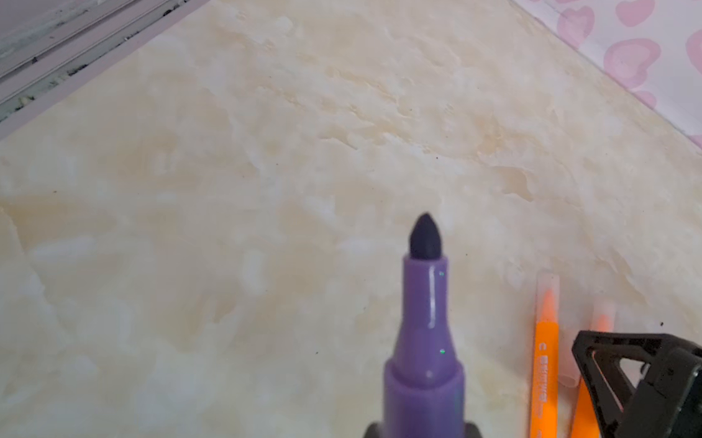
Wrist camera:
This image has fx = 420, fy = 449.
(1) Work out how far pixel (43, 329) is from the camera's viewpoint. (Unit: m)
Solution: Roughly 0.216 metres.
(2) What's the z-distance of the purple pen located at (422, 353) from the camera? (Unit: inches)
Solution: It's about 2.7 inches away.
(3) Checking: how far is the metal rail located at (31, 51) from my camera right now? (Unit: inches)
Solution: 12.2 inches.
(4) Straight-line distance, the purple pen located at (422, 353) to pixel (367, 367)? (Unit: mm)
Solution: Best guess: 179 millimetres.
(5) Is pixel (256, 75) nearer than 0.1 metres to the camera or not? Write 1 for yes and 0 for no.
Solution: 0
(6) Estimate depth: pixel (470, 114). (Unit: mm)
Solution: Depth: 349 millimetres.
